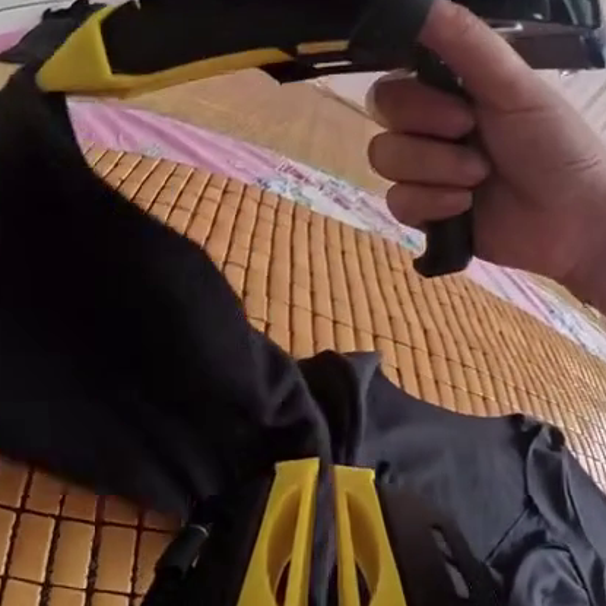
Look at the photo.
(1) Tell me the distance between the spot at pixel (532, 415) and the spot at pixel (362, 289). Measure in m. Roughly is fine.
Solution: They're about 0.24 meters apart.
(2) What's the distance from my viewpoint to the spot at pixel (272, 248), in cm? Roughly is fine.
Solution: The spot at pixel (272, 248) sits about 42 centimeters away.
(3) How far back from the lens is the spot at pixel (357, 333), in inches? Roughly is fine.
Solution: 15 inches.
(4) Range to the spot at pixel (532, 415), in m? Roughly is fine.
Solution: The spot at pixel (532, 415) sits about 0.41 meters away.
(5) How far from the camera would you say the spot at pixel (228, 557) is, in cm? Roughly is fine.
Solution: Estimated at 7 centimeters.
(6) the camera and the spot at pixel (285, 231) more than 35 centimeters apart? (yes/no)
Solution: yes
